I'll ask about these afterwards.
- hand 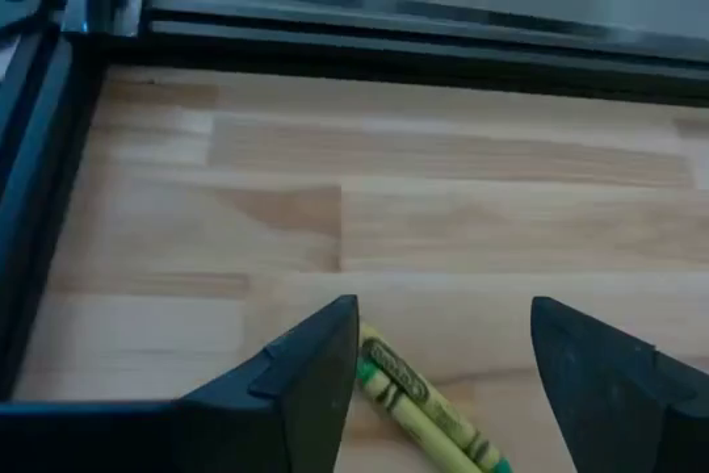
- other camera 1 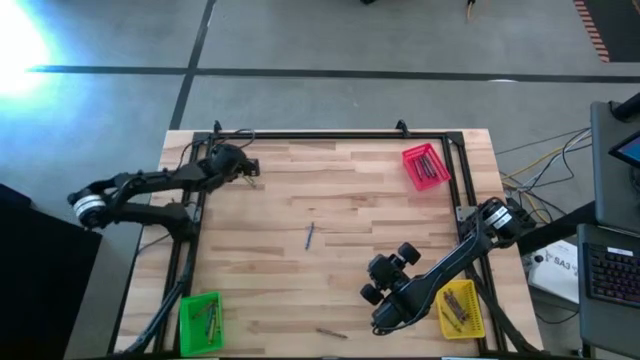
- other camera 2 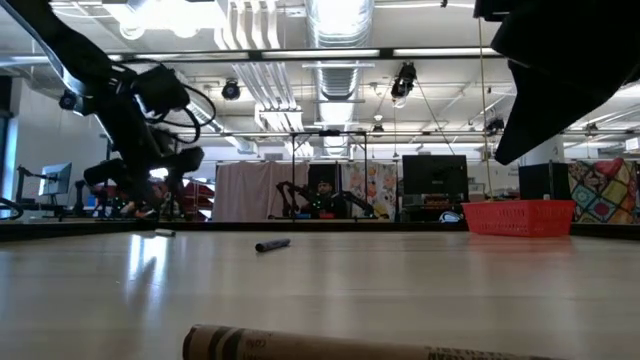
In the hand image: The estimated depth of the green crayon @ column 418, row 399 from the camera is 0.148 metres.
